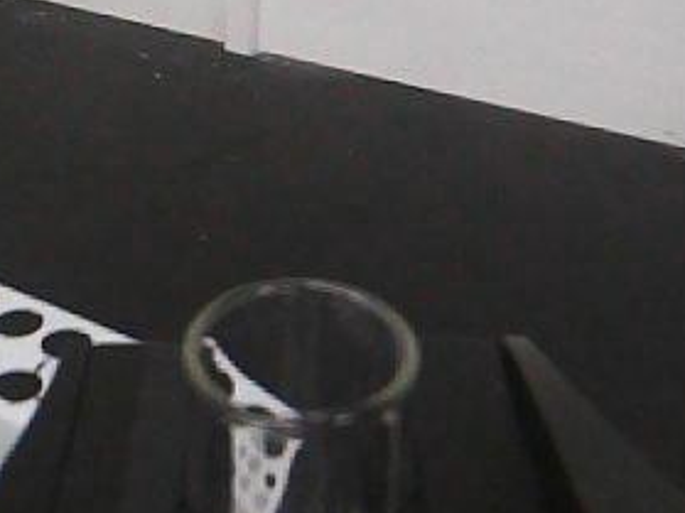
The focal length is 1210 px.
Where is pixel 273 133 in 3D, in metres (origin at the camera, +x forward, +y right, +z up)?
(0.909, -0.052, 0.092)

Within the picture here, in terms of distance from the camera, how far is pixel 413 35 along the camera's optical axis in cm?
96.7

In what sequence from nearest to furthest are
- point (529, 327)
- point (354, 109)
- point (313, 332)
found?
point (313, 332), point (529, 327), point (354, 109)

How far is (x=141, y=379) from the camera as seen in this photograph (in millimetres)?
109

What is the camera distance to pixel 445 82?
0.978 m

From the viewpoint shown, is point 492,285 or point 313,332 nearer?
point 313,332

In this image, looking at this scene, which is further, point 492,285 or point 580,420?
point 492,285

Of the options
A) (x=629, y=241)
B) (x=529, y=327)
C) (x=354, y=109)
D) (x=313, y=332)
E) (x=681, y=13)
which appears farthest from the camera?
(x=354, y=109)

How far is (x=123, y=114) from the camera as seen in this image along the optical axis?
0.925 metres

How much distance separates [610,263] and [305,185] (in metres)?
0.212

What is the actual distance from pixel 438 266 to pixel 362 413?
2.258 ft

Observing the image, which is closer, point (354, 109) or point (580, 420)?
point (580, 420)

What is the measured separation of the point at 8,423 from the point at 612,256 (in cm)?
43.3

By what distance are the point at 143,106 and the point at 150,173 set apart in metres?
0.101

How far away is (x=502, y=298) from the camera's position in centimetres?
75.7

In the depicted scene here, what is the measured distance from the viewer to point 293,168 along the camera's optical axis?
0.870m

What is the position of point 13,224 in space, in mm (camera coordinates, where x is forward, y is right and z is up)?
(792, -216, 21)

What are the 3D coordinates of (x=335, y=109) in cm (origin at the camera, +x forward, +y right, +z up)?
(94.6, -0.5, 11.5)

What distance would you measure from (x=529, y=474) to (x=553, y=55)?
2.823 ft

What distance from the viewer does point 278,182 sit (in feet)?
2.802

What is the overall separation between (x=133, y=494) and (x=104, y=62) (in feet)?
3.061

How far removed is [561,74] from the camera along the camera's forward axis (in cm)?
93.7

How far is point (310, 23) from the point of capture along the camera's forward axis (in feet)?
3.273
